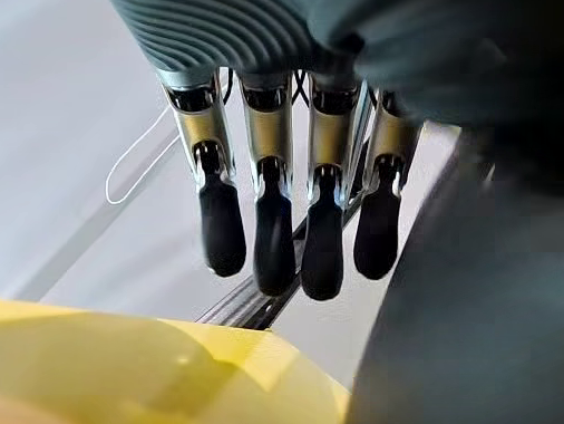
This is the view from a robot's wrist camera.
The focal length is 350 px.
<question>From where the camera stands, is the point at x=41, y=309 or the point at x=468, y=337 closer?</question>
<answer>The point at x=468, y=337.</answer>
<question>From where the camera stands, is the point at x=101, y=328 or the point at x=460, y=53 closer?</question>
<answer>The point at x=460, y=53.</answer>
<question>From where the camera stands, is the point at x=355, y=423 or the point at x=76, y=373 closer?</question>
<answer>The point at x=355, y=423.</answer>
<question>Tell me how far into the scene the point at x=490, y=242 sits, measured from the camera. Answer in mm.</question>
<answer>72 millimetres.</answer>
